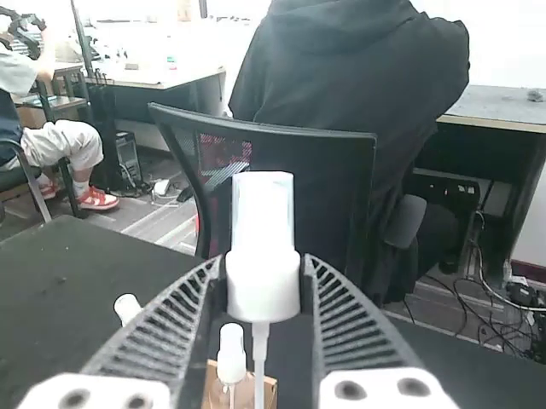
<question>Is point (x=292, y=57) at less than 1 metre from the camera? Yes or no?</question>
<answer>yes</answer>
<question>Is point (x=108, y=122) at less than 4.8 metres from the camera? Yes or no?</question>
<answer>yes</answer>
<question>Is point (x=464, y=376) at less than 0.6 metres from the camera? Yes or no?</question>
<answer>yes</answer>
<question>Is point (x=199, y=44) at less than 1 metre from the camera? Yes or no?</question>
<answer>no</answer>
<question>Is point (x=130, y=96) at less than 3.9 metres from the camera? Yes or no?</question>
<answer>yes</answer>
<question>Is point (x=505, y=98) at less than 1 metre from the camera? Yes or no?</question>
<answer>no</answer>
